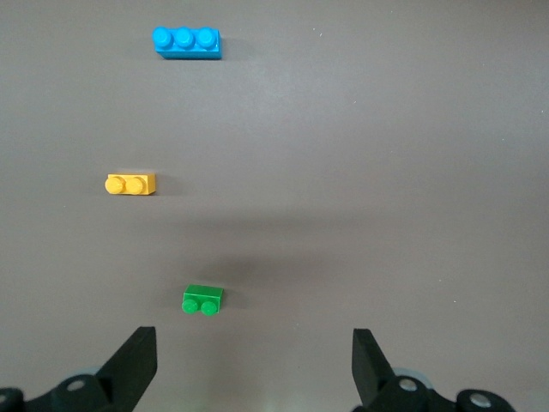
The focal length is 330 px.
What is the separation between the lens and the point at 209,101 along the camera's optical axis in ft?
1.77

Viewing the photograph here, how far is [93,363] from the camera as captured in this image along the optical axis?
0.62m

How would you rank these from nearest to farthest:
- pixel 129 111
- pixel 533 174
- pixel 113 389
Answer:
pixel 113 389 < pixel 129 111 < pixel 533 174

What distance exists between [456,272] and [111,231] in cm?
62.9

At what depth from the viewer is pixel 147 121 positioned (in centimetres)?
54.2

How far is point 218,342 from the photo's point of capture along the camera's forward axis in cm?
62.6

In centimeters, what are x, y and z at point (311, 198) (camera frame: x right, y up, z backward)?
(6.0, 1.9, -57.7)

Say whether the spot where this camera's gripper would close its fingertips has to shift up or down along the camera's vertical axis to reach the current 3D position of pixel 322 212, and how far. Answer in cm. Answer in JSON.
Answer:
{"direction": "up", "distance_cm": 5.8}

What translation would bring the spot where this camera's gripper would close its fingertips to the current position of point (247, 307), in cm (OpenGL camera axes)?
(-4.5, -11.9, -44.9)

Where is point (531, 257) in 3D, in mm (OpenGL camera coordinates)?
(473, -90, -613)

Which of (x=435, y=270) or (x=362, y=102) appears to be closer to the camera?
(x=362, y=102)

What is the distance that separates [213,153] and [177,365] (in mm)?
408

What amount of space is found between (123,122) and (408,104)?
1.549ft

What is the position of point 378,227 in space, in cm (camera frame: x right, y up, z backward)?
(18.1, -3.2, -59.2)

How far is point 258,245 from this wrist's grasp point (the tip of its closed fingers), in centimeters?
42.6

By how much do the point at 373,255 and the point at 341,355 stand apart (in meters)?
0.21

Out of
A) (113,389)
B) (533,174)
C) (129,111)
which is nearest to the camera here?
(113,389)

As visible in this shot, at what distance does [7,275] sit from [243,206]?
437 mm

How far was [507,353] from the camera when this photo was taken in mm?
652

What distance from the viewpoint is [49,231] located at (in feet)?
1.88

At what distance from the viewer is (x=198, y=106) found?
540 millimetres

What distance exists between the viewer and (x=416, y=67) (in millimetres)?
539

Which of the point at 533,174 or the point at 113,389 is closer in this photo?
the point at 113,389

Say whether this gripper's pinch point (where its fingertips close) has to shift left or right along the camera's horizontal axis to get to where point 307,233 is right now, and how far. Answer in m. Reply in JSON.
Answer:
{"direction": "right", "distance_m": 0.064}

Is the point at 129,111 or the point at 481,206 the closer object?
the point at 129,111

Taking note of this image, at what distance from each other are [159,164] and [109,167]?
0.08m

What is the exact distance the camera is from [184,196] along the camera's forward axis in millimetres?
569
